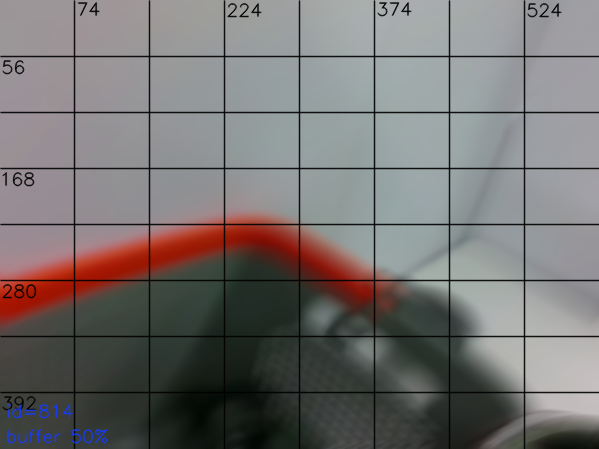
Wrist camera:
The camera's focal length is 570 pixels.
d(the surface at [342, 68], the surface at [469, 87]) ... 0.262 m.
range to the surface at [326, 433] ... 0.465 m.
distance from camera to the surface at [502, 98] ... 0.763 m.
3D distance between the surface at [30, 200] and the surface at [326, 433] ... 0.290 m.
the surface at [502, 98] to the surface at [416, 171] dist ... 0.192 m.
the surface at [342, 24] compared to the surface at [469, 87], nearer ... The surface at [342, 24].
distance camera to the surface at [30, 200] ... 0.317 m.
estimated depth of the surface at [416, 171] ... 0.672 m.
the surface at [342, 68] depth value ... 0.470 m.
